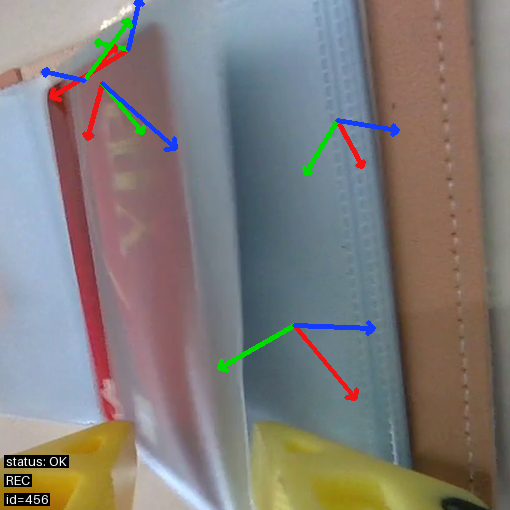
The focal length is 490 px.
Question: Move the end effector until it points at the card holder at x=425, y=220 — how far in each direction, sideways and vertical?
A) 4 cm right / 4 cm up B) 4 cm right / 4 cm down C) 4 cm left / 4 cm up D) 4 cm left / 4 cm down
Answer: A) 4 cm right / 4 cm up

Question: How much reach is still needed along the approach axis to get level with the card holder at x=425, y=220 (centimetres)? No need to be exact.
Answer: 1 cm

